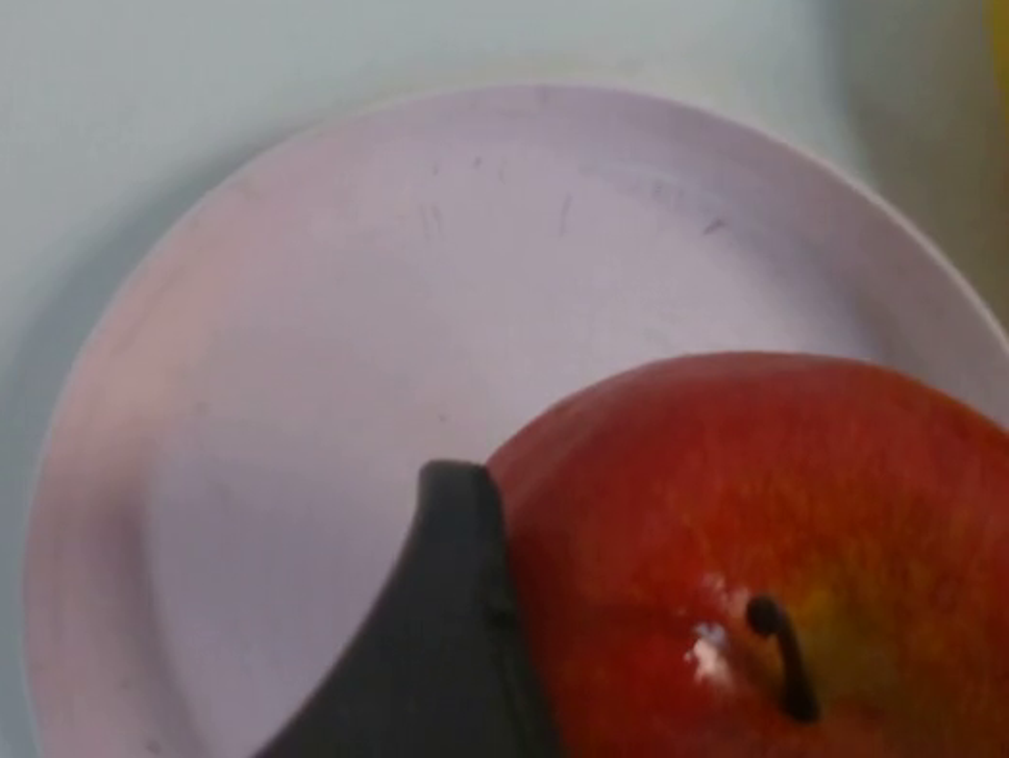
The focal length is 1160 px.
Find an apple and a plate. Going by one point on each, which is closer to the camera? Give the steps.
Apple: pixel (760, 541), depth ≈ 9.9 cm
Plate: pixel (429, 266), depth ≈ 23.6 cm
Depths: 9.9 < 23.6
Answer: apple
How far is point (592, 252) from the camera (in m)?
0.232
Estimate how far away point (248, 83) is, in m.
0.250
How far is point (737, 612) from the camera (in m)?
0.097
